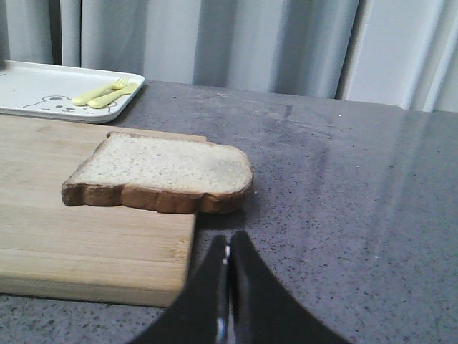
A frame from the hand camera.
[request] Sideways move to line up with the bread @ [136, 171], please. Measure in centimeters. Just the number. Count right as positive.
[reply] -7.6
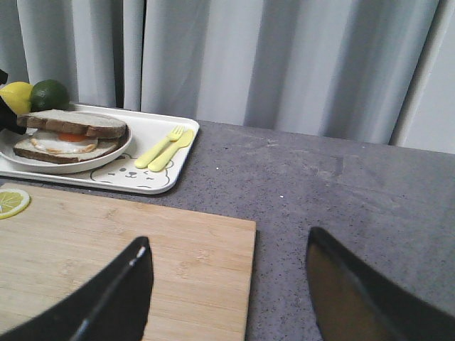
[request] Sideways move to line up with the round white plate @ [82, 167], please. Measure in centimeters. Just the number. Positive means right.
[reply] -21.2
